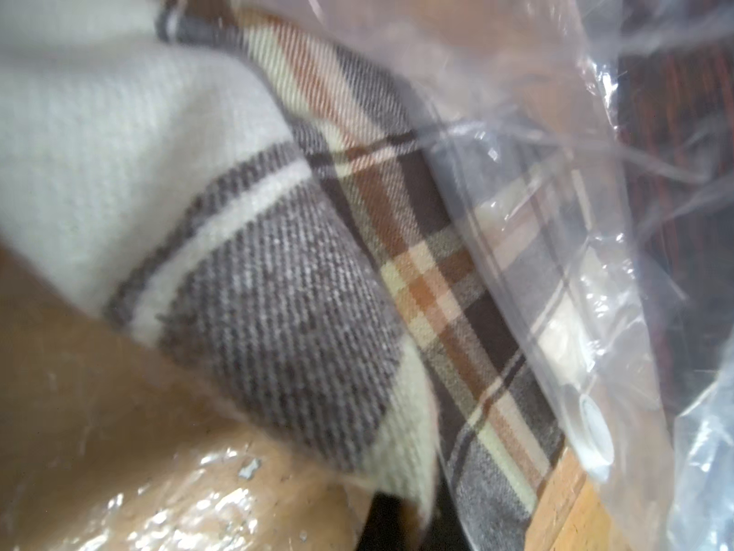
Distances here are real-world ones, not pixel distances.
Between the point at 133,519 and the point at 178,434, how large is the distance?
2.5cm

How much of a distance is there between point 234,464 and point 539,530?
22.6cm

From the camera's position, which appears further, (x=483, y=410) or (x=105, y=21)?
(x=483, y=410)

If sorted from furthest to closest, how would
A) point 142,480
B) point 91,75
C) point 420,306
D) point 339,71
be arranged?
point 420,306, point 339,71, point 142,480, point 91,75

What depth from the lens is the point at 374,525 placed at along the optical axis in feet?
0.211

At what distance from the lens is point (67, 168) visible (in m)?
0.072

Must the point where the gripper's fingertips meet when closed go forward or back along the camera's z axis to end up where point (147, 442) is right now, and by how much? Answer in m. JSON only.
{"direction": "forward", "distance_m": 0.023}

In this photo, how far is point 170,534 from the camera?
117 mm

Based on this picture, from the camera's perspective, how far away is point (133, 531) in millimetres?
113

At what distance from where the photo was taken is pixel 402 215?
0.513 feet

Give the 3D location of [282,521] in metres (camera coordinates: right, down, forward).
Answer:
(-0.035, 0.098, 0.136)

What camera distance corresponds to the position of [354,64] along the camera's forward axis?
14.1 cm

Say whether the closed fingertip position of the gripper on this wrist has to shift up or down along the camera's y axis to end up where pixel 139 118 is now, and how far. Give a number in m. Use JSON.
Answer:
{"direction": "up", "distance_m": 0.084}

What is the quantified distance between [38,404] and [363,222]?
121mm

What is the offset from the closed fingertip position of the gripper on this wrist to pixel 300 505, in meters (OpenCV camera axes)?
(-0.040, 0.045, 0.046)

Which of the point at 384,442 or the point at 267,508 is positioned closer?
the point at 384,442

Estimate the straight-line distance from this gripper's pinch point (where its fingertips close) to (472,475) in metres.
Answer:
0.111

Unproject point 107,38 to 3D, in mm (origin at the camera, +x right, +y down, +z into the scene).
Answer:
(-60, -52, 80)

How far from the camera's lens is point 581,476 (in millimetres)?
267

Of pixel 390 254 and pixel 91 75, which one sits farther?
pixel 390 254

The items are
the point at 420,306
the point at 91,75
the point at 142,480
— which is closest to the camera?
the point at 91,75

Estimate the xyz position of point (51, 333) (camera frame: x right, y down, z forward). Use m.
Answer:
(-0.098, 0.017, 0.109)

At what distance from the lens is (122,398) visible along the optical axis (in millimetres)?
116

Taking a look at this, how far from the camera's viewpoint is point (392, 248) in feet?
0.503

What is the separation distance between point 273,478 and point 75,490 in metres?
0.062

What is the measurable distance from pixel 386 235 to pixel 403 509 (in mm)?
107
